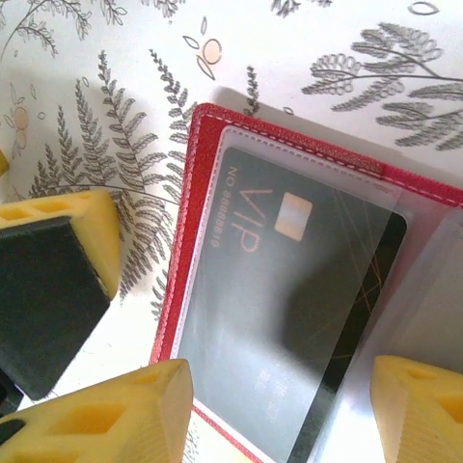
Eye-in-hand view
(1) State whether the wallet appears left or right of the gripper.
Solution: Right.
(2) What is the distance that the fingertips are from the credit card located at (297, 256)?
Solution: 3.1 cm.
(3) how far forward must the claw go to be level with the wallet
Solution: 1.7 cm.
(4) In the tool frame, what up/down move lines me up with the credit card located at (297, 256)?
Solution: Up 2.2 cm.
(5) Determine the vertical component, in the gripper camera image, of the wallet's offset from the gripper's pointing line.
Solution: Up 2.3 cm.
